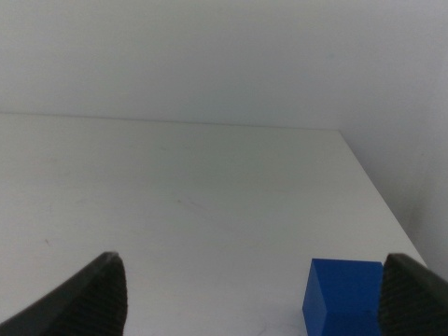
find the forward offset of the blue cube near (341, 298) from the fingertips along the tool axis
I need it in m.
0.121 meters.
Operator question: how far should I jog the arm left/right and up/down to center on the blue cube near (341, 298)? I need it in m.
0.060 meters right / 0.098 meters down.
